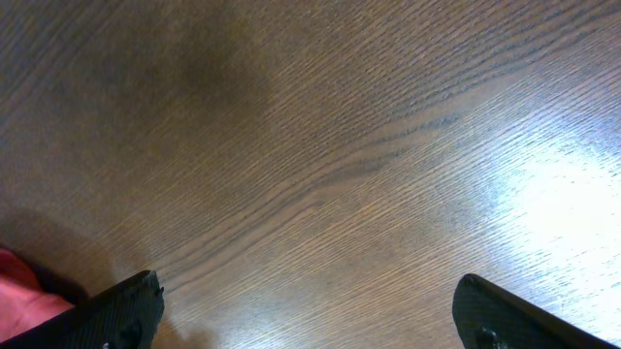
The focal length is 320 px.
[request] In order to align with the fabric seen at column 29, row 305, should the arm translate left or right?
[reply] left
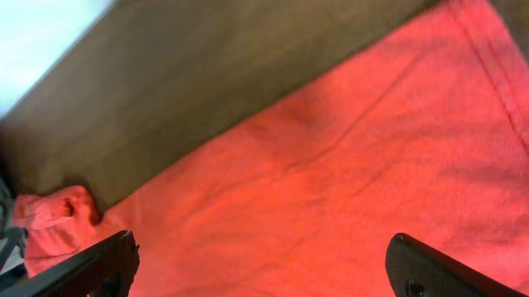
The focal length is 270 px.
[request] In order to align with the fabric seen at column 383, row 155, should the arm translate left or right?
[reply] right
